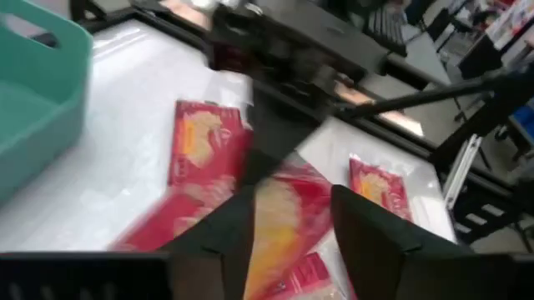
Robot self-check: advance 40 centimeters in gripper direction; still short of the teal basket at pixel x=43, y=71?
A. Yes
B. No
B
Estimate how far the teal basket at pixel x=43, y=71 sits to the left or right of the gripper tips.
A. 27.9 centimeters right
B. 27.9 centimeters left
B
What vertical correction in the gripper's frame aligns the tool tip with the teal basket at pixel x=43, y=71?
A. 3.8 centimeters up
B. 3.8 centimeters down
A
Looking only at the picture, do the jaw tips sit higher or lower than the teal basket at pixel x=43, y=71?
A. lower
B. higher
A
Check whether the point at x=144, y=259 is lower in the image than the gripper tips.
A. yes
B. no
A
